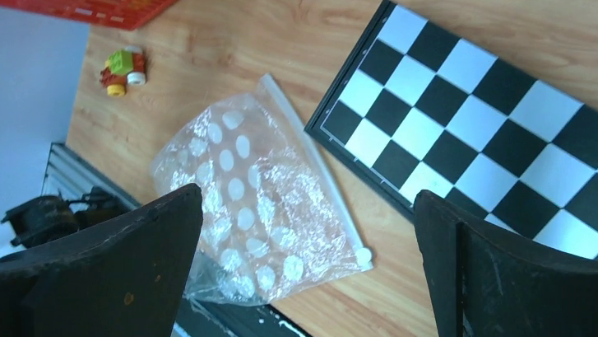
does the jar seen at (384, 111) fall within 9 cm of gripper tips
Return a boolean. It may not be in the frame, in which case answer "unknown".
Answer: unknown
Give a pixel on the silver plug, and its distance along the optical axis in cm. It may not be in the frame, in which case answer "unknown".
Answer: unknown
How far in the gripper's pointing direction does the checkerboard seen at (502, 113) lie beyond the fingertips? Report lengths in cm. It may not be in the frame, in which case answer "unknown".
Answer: 12.6
